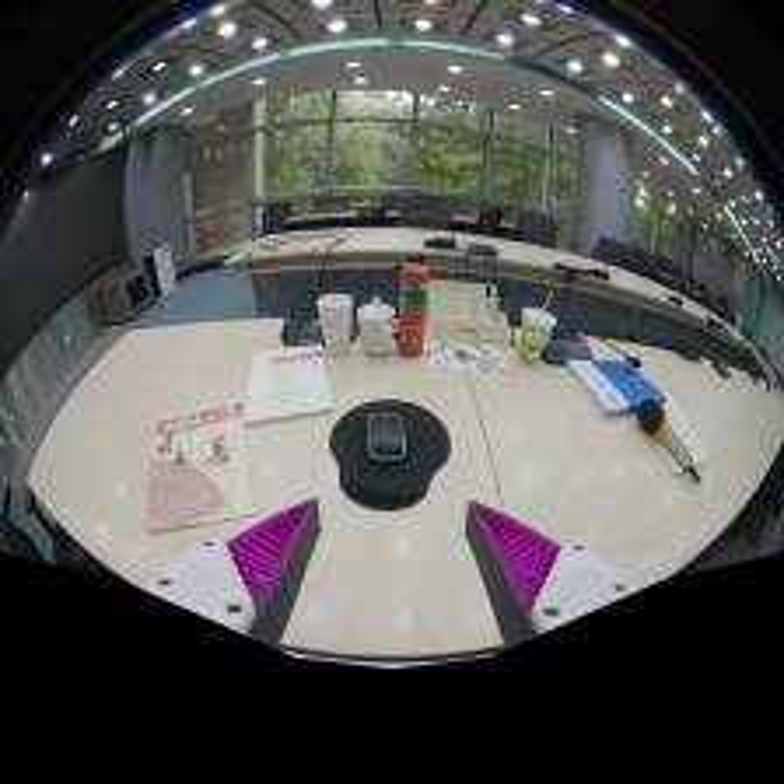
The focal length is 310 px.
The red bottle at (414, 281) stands 222 mm high.
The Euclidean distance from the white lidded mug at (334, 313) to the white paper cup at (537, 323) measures 478 mm.
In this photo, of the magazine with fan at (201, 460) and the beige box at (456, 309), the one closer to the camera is the magazine with fan.
